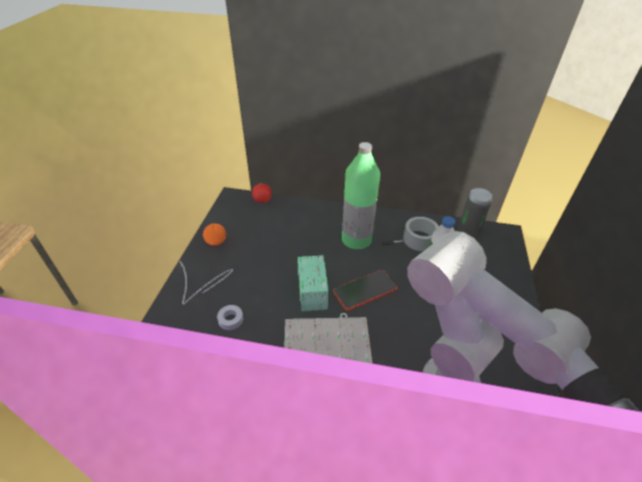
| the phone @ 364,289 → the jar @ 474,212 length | 388 mm |
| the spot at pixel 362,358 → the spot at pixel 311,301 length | 188 mm |
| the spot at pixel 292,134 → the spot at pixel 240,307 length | 731 mm |
